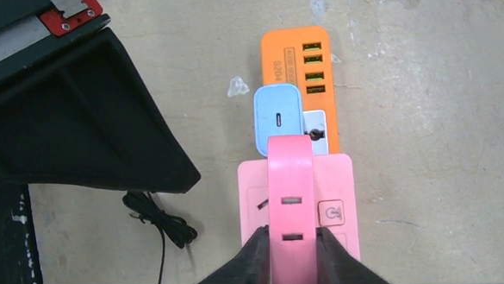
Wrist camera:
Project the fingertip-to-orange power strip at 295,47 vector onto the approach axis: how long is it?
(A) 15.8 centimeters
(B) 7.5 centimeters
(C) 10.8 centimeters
(A) 15.8 centimeters
